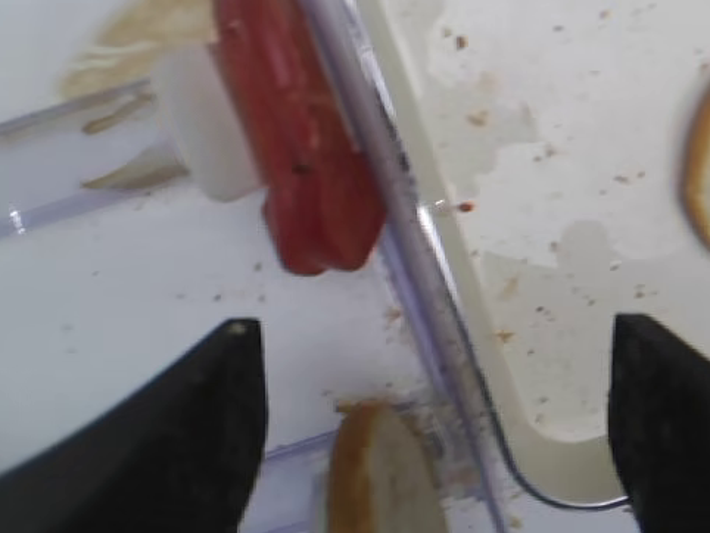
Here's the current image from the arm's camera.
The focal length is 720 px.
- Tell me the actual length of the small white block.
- About 40 millimetres
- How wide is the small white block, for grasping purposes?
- About 17 millimetres
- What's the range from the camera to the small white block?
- About 185 millimetres
